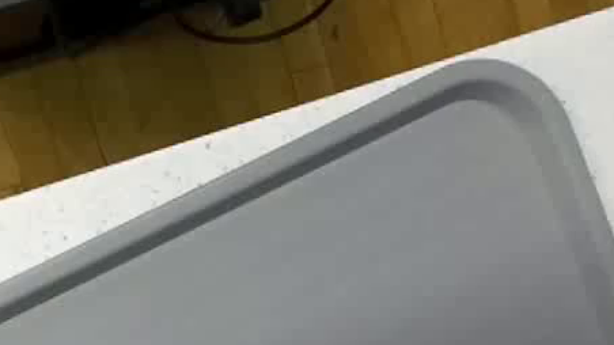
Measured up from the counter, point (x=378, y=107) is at 1.5 centimetres.
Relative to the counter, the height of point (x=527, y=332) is 0.0 centimetres.
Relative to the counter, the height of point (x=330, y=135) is 1.6 centimetres.
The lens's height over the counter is 52.8 centimetres.
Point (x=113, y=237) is 1.7 centimetres above the counter.
